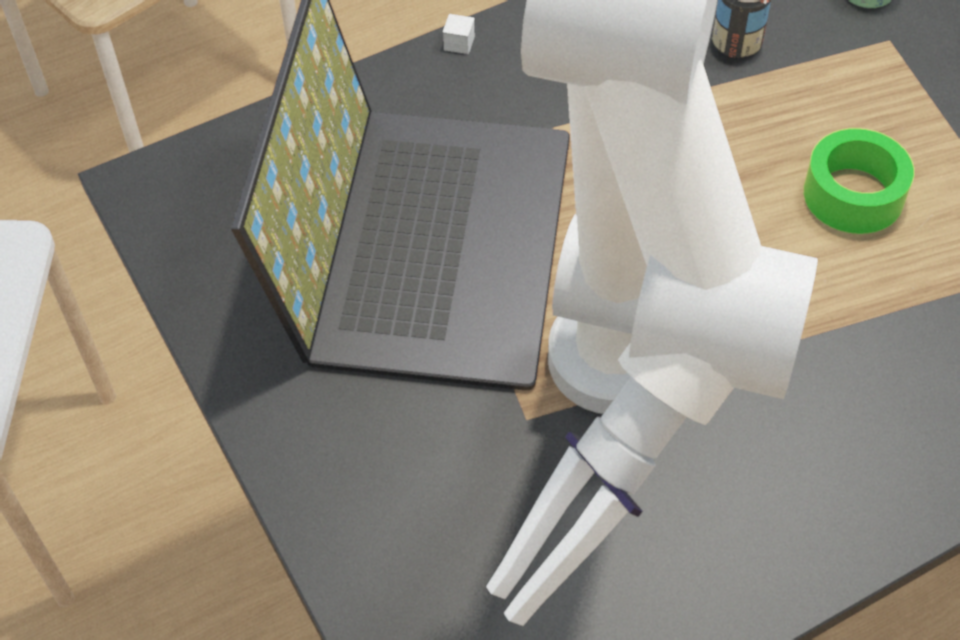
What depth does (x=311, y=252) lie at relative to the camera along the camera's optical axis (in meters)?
1.468

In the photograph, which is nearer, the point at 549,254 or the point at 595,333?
the point at 595,333

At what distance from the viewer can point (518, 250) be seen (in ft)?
5.048

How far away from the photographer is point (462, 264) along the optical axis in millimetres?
1529

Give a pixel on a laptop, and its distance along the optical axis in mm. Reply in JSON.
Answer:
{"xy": [398, 226], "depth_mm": 1559}

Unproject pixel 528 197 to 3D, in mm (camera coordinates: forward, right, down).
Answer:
(1581, 53, -135)

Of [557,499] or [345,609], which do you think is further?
[345,609]

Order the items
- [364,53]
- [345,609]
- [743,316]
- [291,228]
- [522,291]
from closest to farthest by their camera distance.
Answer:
[743,316], [345,609], [291,228], [522,291], [364,53]

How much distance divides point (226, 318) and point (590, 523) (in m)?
0.629

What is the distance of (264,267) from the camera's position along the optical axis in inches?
53.15

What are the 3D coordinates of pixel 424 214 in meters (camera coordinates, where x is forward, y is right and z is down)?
(1.568, -0.061, -0.115)

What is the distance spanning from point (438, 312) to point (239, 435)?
0.240m

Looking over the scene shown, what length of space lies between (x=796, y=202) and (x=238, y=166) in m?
0.626

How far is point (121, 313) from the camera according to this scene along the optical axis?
2.625 m

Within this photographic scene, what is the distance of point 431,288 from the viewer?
151.0 centimetres

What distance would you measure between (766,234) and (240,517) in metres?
1.163

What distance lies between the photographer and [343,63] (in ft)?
5.136

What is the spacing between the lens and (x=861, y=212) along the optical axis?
1.530m
